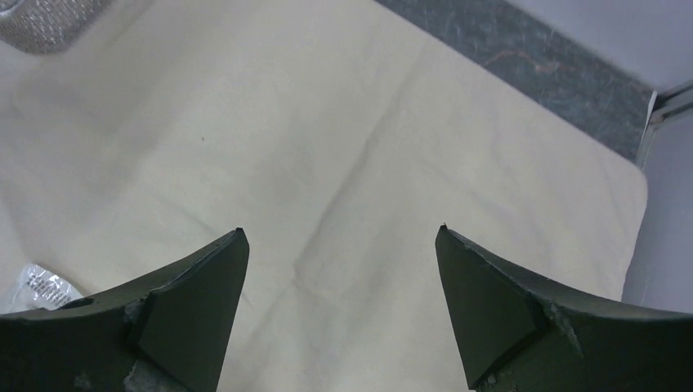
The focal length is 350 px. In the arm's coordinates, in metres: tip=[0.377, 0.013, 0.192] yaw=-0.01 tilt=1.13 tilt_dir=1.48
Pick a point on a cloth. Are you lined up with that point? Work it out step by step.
Cloth: at (284, 118)
Spot straight below the gripper: (309, 261)
Offset right in the image ≈ -0.028 m
Offset up in the image ≈ 0.139 m
Image right, in the arm's axes = (cos(yaw), sin(yaw)) = (cos(-0.01), sin(-0.01)) = (1.000, -0.010)
Image up, in the arm's axes = (-sin(yaw), cos(yaw)) = (0.010, 1.000)
Move = offset right * image right + offset up * image up = -0.028 * (1.000, -0.010) + 0.139 * (0.010, 1.000) = (-0.027, 0.139) m
New position = tip + move = (0.377, 0.013) + (-0.027, 0.139) = (0.350, 0.152) m
Distance to move = sqrt((-0.027)^2 + 0.139^2) = 0.142 m
Lined up (within 0.02 m)? 0.142 >= 0.02, so no
